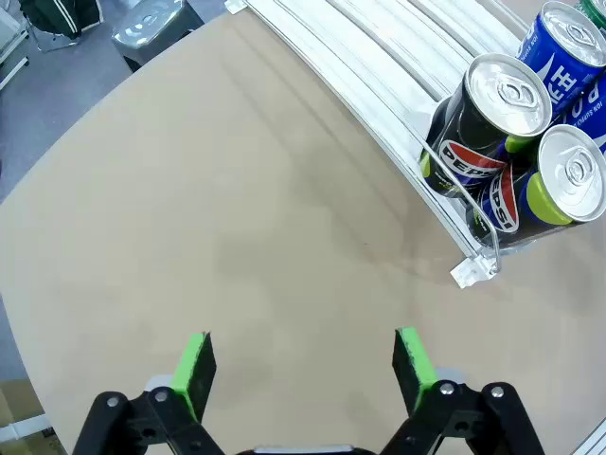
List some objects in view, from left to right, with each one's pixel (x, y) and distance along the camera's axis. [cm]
gray plastic stool: [150, 27], 93.4 cm
white can rack: [391, 63], 28.5 cm
green can: [565, 187], 13.3 cm

